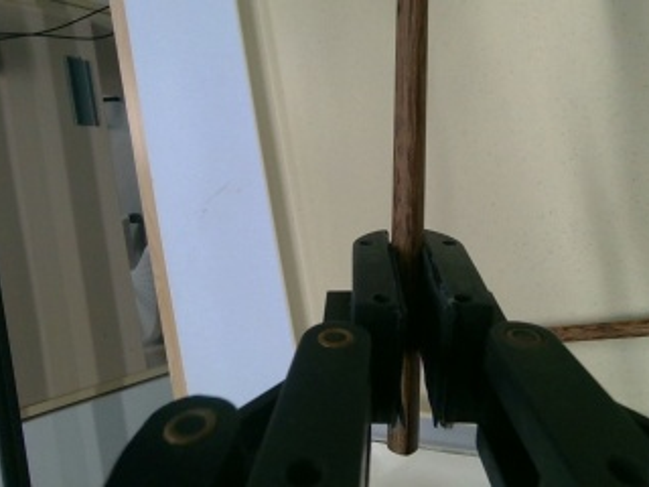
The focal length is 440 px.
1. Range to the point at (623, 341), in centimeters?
14.3 cm
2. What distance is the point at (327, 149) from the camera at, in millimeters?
248 mm
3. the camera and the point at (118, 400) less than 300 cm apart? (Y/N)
Y
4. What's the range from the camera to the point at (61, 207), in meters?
1.329 m
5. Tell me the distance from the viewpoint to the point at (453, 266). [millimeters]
89 mm
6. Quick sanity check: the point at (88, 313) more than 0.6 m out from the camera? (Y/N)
Y
